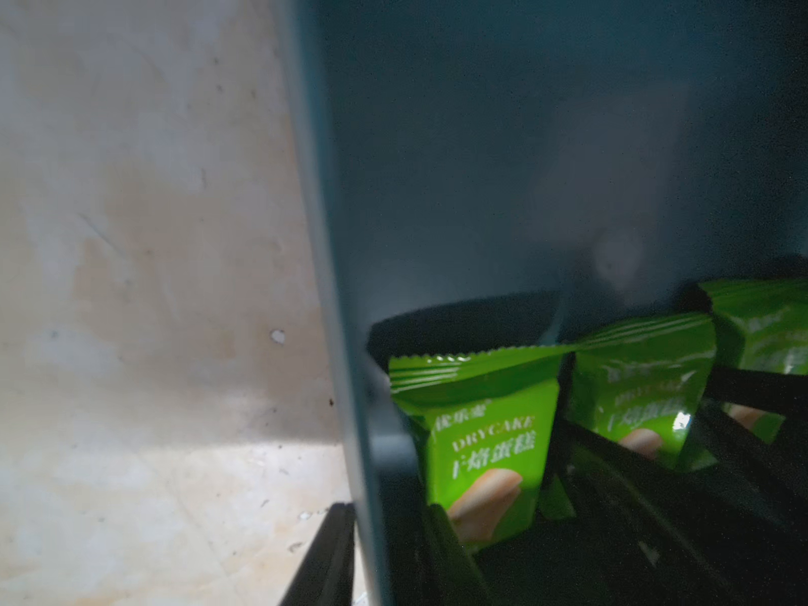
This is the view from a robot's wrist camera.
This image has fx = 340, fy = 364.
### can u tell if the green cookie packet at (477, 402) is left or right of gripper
Right.

